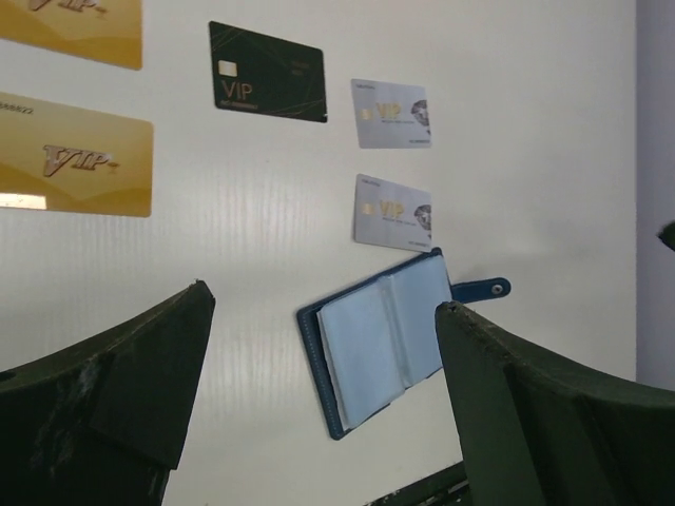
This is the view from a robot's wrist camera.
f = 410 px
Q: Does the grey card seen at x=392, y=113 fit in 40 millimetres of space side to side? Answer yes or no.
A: no
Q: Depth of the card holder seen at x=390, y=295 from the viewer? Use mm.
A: 330 millimetres
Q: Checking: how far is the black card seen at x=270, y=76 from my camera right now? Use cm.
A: 27.7 centimetres
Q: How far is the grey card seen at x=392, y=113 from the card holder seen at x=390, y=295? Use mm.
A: 152 millimetres
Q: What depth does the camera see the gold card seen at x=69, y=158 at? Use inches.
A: 8.2 inches
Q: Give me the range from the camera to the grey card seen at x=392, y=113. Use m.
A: 0.344 metres
